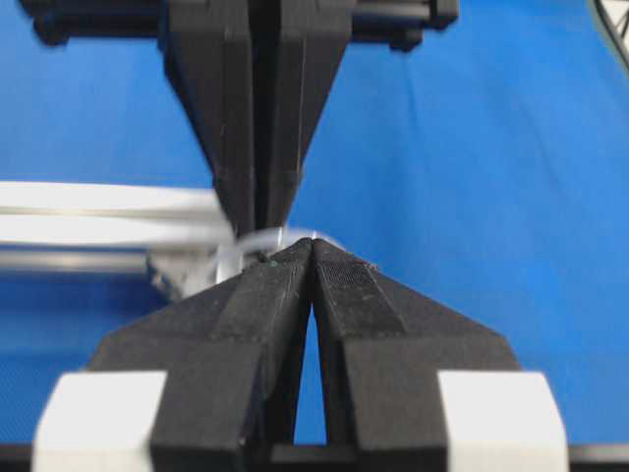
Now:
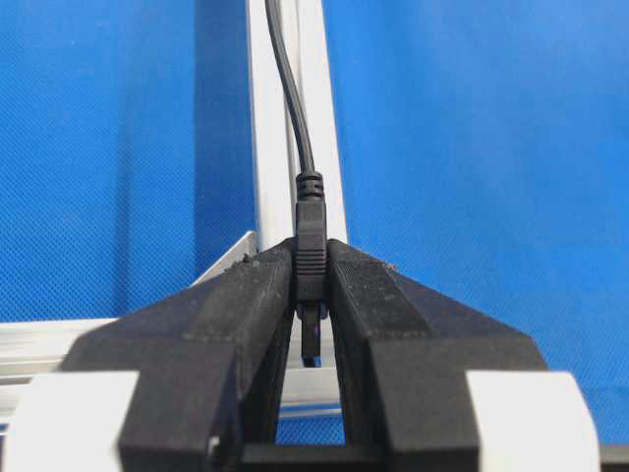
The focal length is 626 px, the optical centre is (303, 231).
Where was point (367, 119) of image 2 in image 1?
out of view
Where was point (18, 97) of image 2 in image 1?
out of view
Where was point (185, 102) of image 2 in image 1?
out of view
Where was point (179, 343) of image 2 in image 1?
on the gripper
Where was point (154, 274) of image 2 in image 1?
out of view
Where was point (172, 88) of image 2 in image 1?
out of view
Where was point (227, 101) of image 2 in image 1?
out of view
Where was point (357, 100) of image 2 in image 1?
out of view
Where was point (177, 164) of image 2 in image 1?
out of view
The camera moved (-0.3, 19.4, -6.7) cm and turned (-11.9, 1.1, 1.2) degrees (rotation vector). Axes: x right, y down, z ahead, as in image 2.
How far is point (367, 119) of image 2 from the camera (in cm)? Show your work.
In image 1: out of view, so can't triangulate
Estimated depth ≈ 27.0 cm
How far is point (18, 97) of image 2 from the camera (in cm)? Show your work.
In image 1: out of view, so can't triangulate
Estimated depth ≈ 25.3 cm
